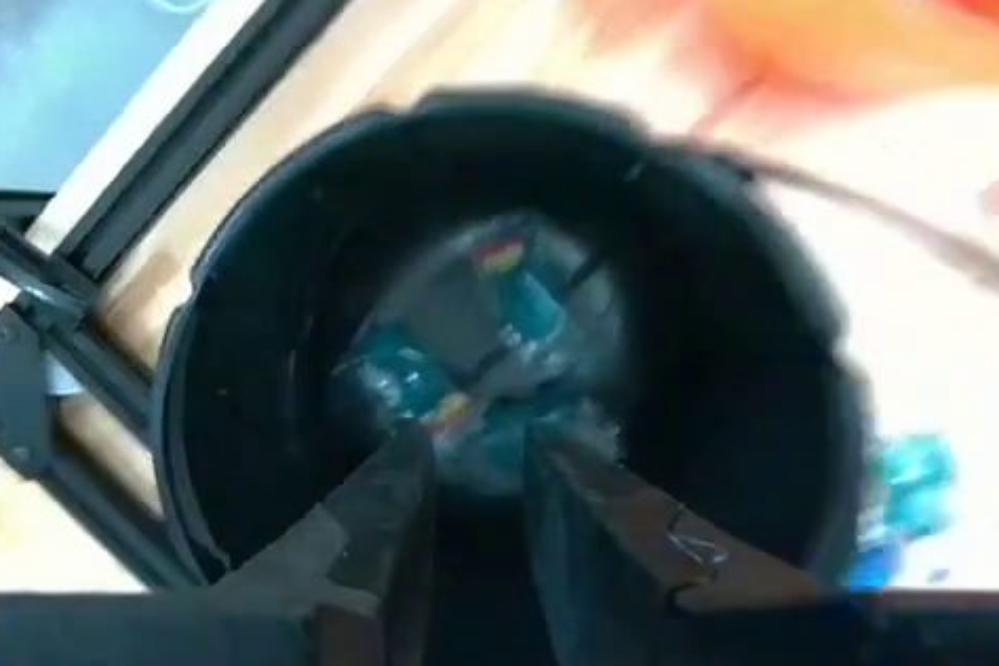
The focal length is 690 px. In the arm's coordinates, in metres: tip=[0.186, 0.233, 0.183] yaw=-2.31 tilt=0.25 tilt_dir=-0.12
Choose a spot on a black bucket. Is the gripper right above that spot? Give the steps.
Black bucket: pixel (732, 397)
Going straight down, the gripper lands at: (507, 316)
Error right in the image ≈ 0.073 m
Error up in the image ≈ -0.018 m
Image right, in the arm's axes = (cos(yaw), sin(yaw)) = (cos(-2.31), sin(-2.31)) = (-0.674, -0.739)
Image up, in the arm's axes = (-sin(yaw), cos(yaw)) = (0.739, -0.674)
Move = error right × image right + error up × image up = 0.073 × (-0.674, -0.739) + (-0.018) × (0.739, -0.674) = (-0.063, -0.042) m
Goal = tip + move = (0.186, 0.233) + (-0.063, -0.042) = (0.123, 0.191) m
Distance to move = √((-0.063)² + (-0.042)²) = 0.076 m
Lined up (within 0.02 m)? 0.076 ≥ 0.02, so no
